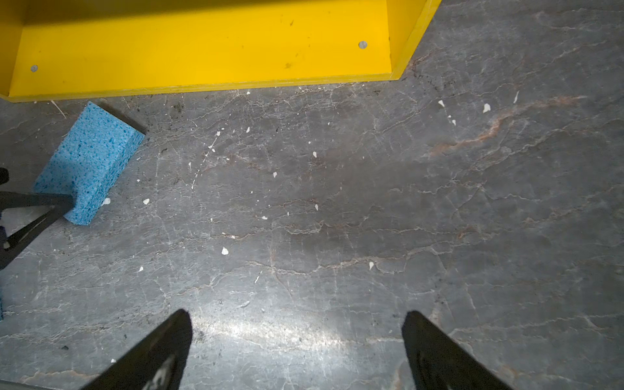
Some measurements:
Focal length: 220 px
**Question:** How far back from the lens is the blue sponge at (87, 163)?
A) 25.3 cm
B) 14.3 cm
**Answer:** A)

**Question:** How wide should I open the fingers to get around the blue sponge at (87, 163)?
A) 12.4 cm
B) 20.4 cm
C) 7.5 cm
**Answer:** C)

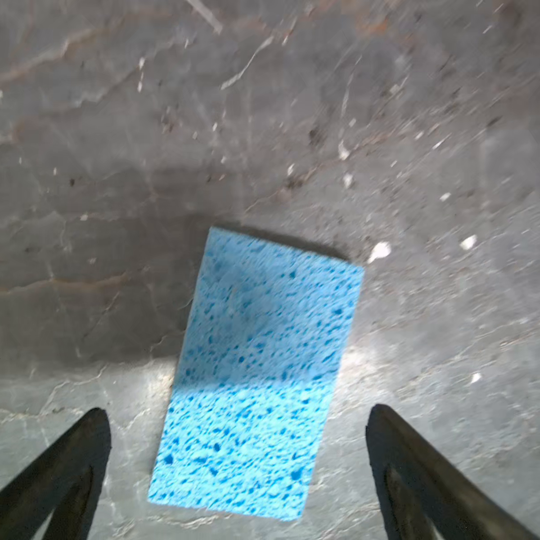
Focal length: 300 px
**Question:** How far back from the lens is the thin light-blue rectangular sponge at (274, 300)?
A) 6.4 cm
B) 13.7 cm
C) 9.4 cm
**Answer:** B)

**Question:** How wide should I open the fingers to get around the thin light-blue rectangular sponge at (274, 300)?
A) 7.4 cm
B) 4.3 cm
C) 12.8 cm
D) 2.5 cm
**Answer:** A)

